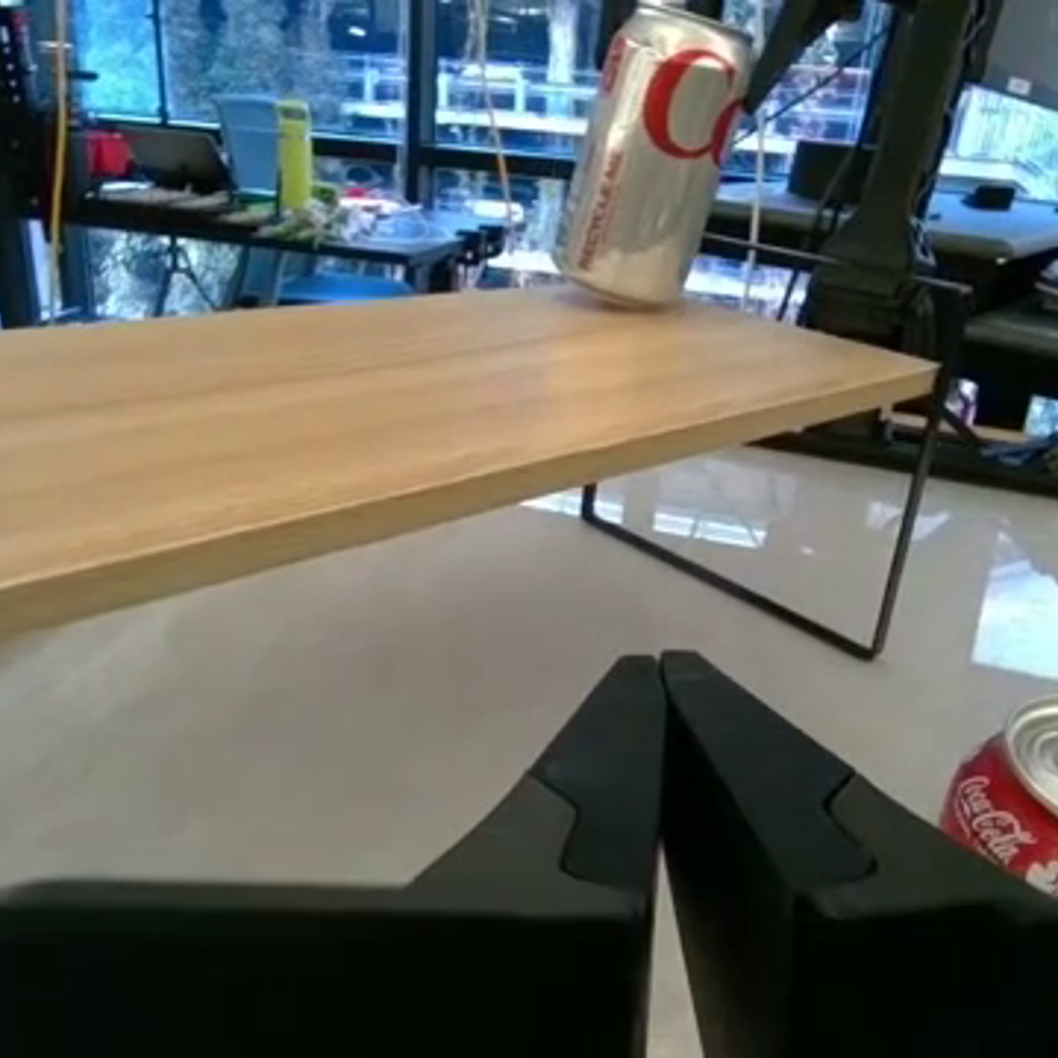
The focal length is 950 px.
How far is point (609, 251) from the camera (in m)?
0.43
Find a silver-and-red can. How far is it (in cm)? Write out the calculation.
Location: (648, 154)
Endpoints: (586, 131), (722, 168)
Apparent size = √((722 − 586)² + (168 − 131)²) = 141 px
True size ≈ 6.2 cm
Depth = focal length × true size ÷ apparent size = 950 × 6.2 ÷ 141 = 41.8 cm
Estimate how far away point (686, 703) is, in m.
0.09
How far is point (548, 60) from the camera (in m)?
3.37
